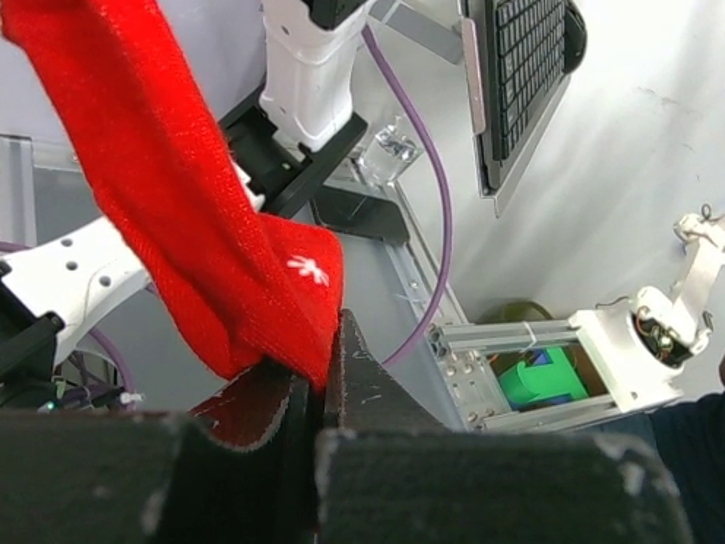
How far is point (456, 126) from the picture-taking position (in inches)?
38.04

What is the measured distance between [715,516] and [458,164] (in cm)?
69.6

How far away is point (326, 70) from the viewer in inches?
14.53

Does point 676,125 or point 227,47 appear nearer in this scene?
point 227,47

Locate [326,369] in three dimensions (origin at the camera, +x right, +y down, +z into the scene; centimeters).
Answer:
(-0.6, 1.7, 10.1)

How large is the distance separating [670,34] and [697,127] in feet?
1.189

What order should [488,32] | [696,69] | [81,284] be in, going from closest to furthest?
[81,284], [488,32], [696,69]

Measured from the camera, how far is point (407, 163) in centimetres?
82.9

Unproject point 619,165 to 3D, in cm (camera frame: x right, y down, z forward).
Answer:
(57.7, -23.9, 128.2)

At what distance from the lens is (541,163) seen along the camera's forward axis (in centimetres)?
118.6

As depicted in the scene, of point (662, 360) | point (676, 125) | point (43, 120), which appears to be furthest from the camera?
point (676, 125)

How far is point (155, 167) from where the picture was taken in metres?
0.092

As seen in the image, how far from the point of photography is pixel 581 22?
69.0cm

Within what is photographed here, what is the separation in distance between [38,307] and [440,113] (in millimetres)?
725

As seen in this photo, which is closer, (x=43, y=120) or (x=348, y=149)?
(x=348, y=149)

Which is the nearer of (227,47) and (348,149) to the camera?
(348,149)

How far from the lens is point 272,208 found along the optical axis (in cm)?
46.7

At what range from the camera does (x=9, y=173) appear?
1.765 ft

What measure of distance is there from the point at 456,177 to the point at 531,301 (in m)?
0.802

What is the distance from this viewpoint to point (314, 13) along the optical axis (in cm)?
30.1

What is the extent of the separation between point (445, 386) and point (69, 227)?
0.438 meters

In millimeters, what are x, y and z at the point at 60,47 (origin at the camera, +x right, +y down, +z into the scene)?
(-47, -35, 86)

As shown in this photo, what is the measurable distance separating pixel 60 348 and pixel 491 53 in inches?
13.49
